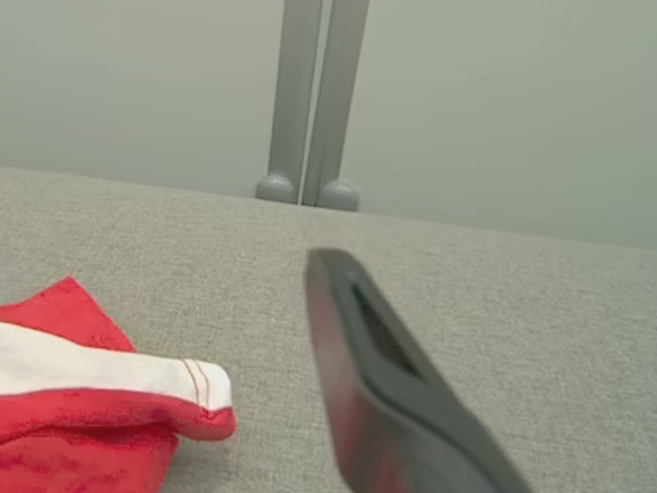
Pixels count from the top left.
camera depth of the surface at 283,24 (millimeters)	760
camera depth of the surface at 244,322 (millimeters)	410
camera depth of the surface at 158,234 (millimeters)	477
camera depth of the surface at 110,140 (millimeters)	825
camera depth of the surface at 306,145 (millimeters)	830
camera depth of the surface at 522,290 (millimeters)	487
